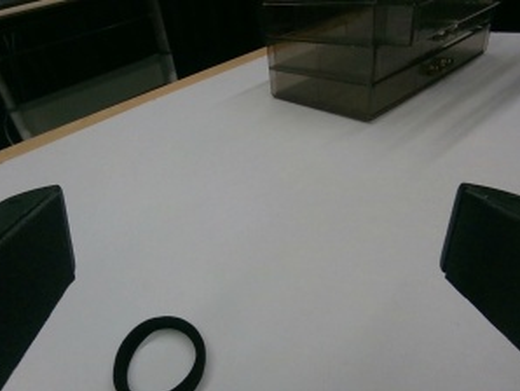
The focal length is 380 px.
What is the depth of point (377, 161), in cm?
30.6
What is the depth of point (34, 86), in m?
1.61
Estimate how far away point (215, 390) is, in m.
0.17
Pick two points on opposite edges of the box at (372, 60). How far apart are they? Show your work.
Physical size ≈ 23.1 cm
Edges: (269, 60), (468, 60)
Size in pixels = 468 - 269 = 199 px
